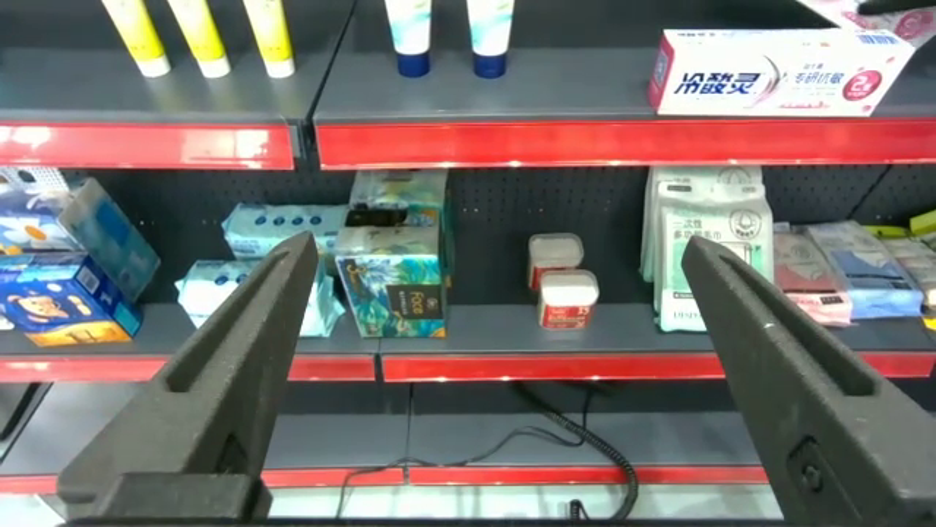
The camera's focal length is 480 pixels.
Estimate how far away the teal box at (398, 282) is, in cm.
62.4
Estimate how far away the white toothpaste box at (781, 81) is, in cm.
39.3
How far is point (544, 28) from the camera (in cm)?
55.7
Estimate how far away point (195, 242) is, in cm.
85.1
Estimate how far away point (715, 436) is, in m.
1.001
